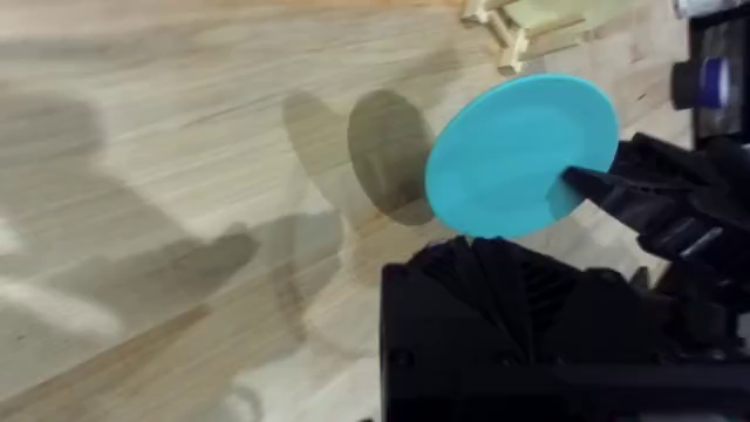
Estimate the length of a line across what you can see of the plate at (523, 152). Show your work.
True size ≈ 11.1 cm
Edge pixels: (450, 225), (591, 84)
Size in pixels = √((591 - 450)² + (225 - 84)²) = 199 px
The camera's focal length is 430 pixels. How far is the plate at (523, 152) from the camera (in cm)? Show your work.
Distance = focal length · true size / size in pixels = 430 · 11.1 / 199 = 24.0 cm
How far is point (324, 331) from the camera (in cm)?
28.6
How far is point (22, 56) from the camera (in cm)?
17.2
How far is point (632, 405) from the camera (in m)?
0.110
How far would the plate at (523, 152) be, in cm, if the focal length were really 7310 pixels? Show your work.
Distance = focal length · true size / size in pixels = 7310 · 11.1 / 199 = 407.7 cm
